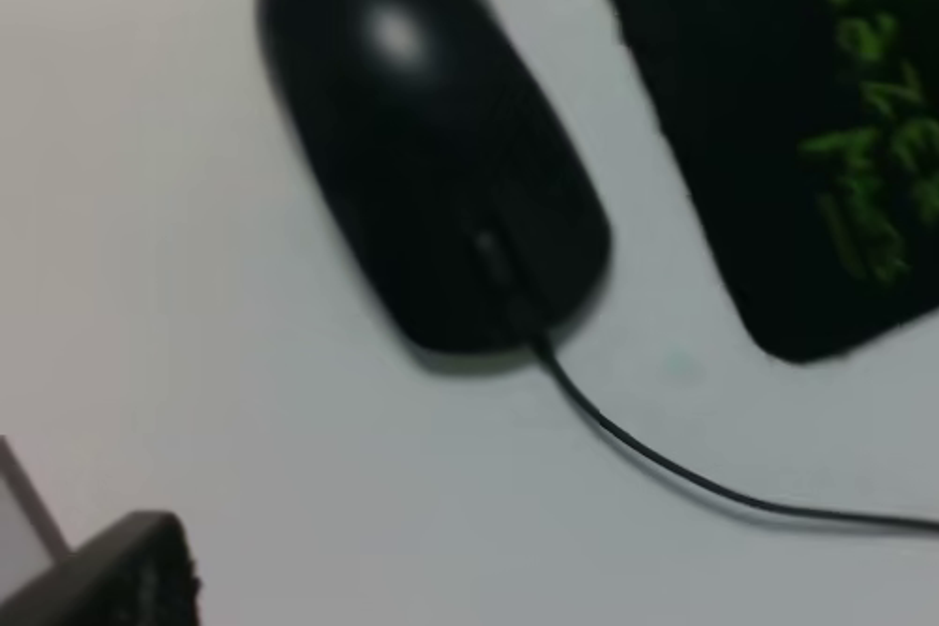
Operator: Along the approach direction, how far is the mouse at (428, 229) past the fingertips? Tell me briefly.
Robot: Something like 14.5 centimeters.
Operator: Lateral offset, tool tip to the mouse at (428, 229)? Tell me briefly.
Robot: About 4.2 centimeters to the left.
